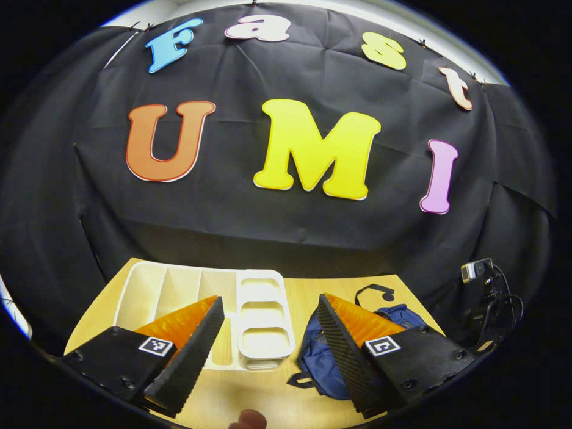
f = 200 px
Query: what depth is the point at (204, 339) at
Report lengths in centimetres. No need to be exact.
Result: I'd say 8 cm.
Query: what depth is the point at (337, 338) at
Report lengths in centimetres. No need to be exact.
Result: I'd say 9 cm.
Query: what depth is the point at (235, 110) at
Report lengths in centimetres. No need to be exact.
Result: I'd say 45 cm.
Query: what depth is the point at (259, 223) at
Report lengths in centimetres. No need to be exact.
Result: I'd say 55 cm.
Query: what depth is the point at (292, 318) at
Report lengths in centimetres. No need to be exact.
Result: I'd say 47 cm.
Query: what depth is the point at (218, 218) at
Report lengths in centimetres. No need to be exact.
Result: I'd say 54 cm.
